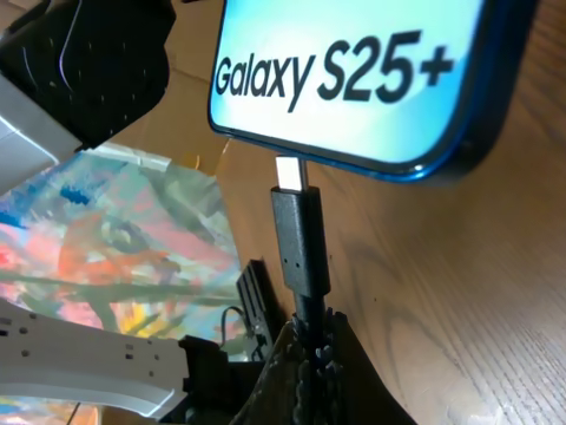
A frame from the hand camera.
Question: is the camera less than 400 mm away from the point at column 217, row 193
Answer: No

Question: what depth is the point at column 133, row 321 at
Answer: Along the camera's viewing axis, the point at column 133, row 321 is 1209 mm out.

Question: How far away does the point at column 19, row 206 sit from the point where this was shot?
Answer: In camera coordinates, the point at column 19, row 206 has a depth of 880 mm.

Question: Let me know whether the point at column 326, row 67 is farther from the camera than 100 mm.
Answer: No

Question: Report the depth value at the point at column 130, row 368.
Answer: The image puts the point at column 130, row 368 at a depth of 356 mm.

